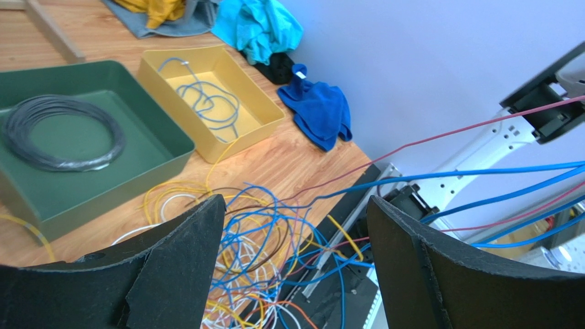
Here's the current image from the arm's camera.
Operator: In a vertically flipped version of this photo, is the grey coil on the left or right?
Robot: Left.
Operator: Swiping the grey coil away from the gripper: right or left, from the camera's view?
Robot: Left.
